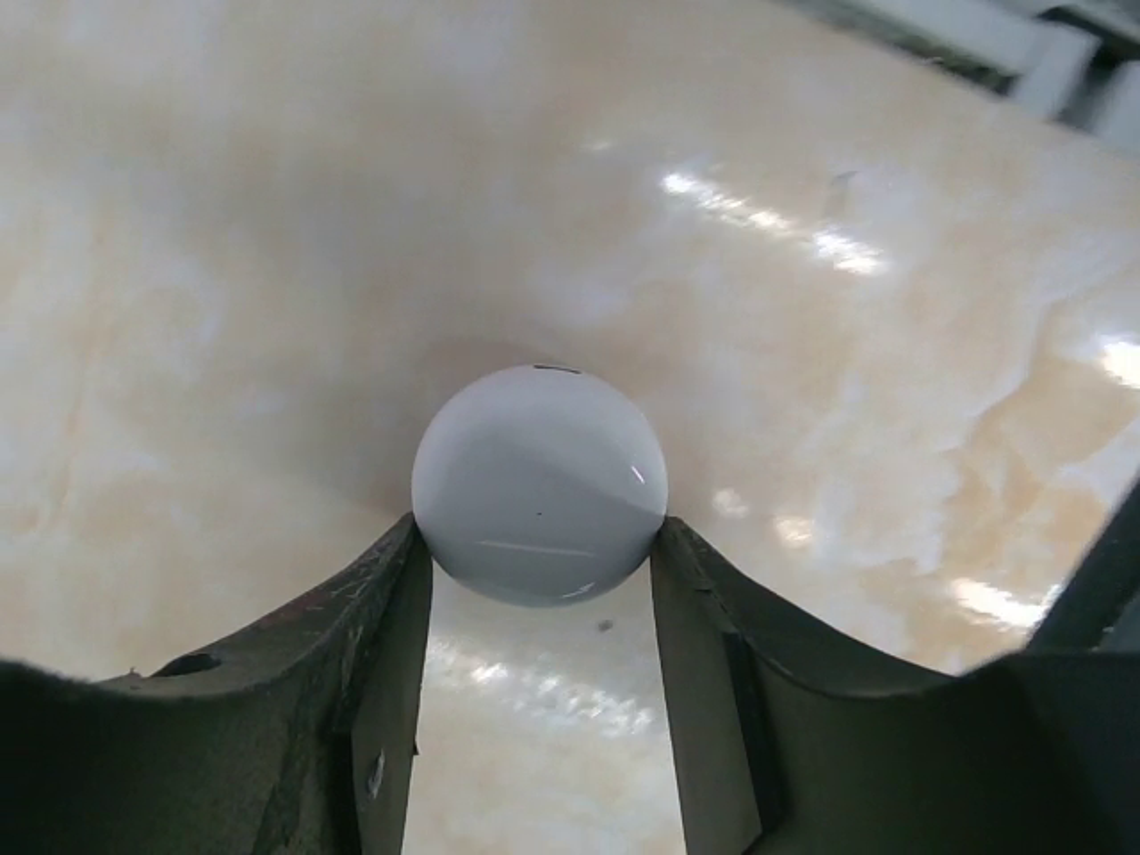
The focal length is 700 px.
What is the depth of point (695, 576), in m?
0.106
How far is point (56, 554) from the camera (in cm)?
15.6
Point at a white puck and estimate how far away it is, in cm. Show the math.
Pixel: (540, 483)
Endpoints: (412, 486), (667, 486)
Apparent size = 667 − 412 = 255 px
Real size ≈ 4.8 cm
Distance = focal length × real size ÷ apparent size = 700 × 4.8 ÷ 255 = 13.2 cm
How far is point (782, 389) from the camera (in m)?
0.142
